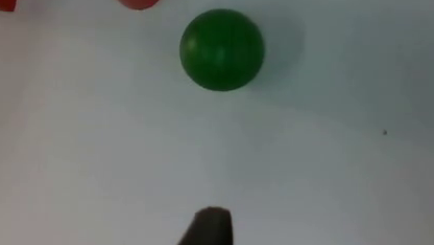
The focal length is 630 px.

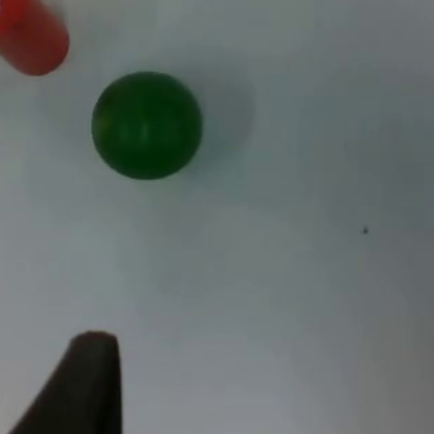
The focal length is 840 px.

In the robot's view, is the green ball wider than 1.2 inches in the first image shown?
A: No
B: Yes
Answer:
B
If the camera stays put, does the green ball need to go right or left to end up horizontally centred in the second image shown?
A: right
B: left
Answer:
A
